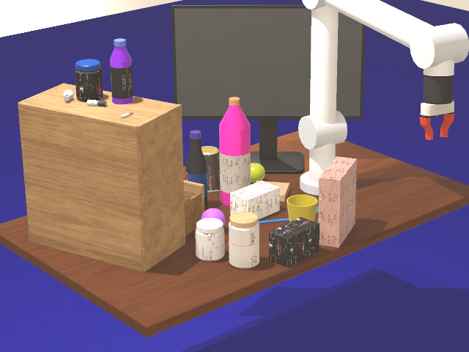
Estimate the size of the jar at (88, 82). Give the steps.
True size ≈ 10.3 cm
Opposite edges: (87, 59), (90, 99)
Apparent size = √((90 − 87)² + (99 − 59)²) = 40 px
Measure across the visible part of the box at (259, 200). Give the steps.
True size ≈ 14.5 cm
Opposite edges: (230, 200), (279, 200)
Apparent size = 279 − 230 = 49 px
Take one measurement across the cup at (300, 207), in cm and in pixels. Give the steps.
True size ≈ 7.5 cm
Opposite edges: (288, 208), (316, 207)
Apparent size = √((316 − 288)² + (208 − 207)²) = 28 px
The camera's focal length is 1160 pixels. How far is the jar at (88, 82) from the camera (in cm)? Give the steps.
Depth = focal length × true size / apparent size = 1160 × 10.3 / 40 = 298.7 cm
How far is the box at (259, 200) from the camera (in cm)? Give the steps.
Depth = focal length × true size / apparent size = 1160 × 14.5 / 49 = 343.3 cm
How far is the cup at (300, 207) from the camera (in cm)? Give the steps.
Depth = focal length × true size / apparent size = 1160 × 7.5 / 28 = 310.7 cm
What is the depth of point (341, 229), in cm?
306.8
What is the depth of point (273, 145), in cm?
361.0
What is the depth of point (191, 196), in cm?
316.2
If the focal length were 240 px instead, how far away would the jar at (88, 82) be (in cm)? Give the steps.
Depth = focal length × true size / apparent size = 240 × 10.3 / 40 = 61.8 cm
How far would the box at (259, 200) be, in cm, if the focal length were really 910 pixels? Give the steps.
Depth = focal length × true size / apparent size = 910 × 14.5 / 49 = 269.3 cm
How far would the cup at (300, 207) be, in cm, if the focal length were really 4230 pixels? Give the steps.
Depth = focal length × true size / apparent size = 4230 × 7.5 / 28 = 1133.0 cm
